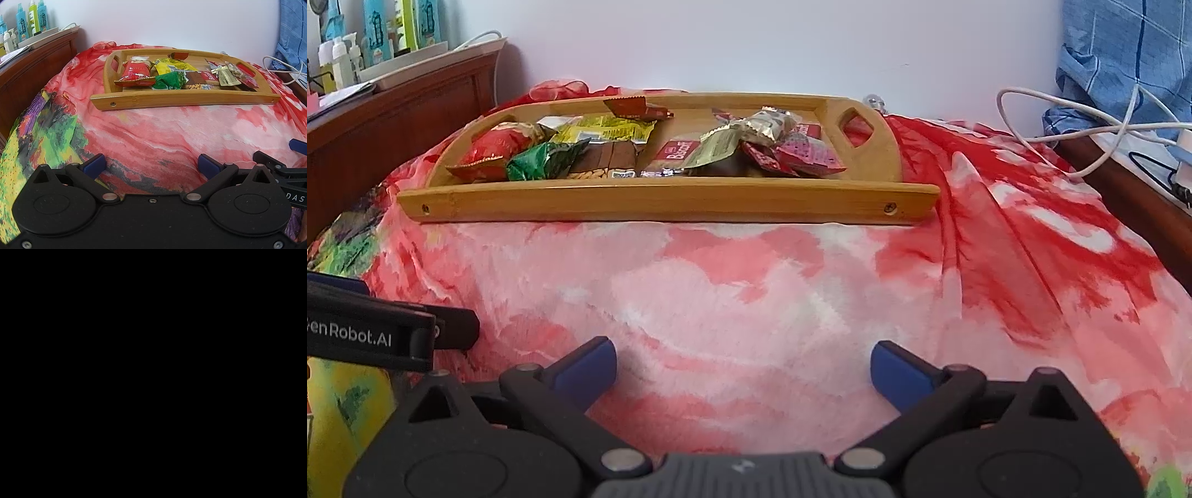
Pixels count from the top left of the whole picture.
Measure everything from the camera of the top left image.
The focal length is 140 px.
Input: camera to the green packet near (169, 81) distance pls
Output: The depth is 213 millimetres.
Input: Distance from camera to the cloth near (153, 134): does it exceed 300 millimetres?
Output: no
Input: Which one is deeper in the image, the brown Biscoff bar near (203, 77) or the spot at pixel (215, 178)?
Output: I think the brown Biscoff bar near (203, 77).
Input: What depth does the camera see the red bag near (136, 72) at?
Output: 216 millimetres or so.
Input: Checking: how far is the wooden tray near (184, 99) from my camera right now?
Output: 205 millimetres, roughly.
